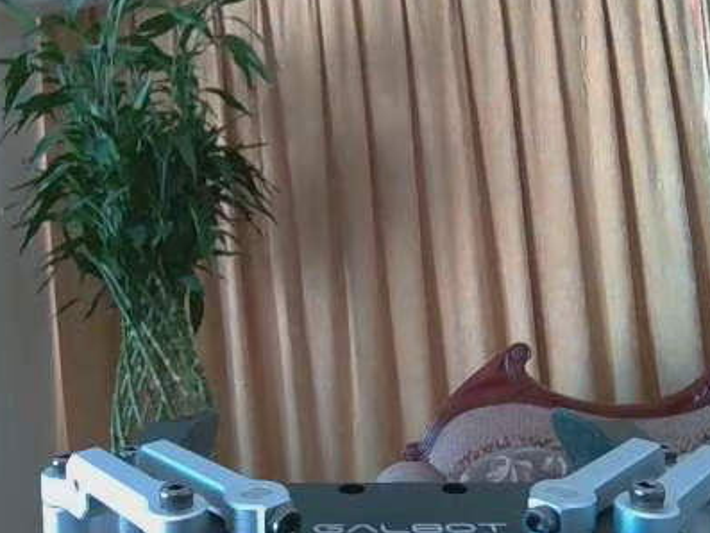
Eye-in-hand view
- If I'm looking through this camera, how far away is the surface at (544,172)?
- Seen from the camera, the surface at (544,172) lies at a depth of 246.5cm.
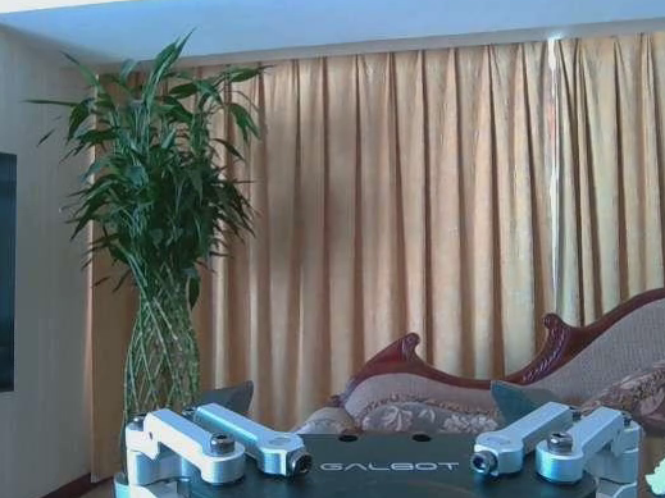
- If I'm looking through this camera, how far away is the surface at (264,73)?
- Seen from the camera, the surface at (264,73) lies at a depth of 278.7cm.
